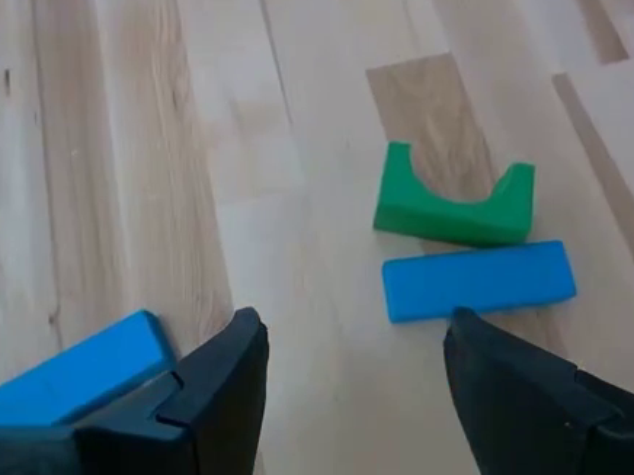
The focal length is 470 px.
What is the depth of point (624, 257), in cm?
20.8
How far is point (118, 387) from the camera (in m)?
0.184
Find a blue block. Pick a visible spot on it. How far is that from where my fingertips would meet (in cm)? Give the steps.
Where the fingertips would meet: pixel (355, 335), depth ≈ 11.0 cm
Blue block: pixel (508, 278), depth ≈ 19.0 cm
Ahead = object depth - fingertip depth = 19.0 - 11.0 = 8.0 cm
Right of the fingertips ≈ 7.0 cm
Down from the fingertips ≈ -0.9 cm
Total distance = sqrt(ahead^2 + right^2 + down^2) = sqrt(8.0^2 + 7.0^2 + (-0.9)^2) = 10.7 cm
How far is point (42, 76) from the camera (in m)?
0.243
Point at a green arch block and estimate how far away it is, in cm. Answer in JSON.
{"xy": [492, 221], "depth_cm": 18.3}
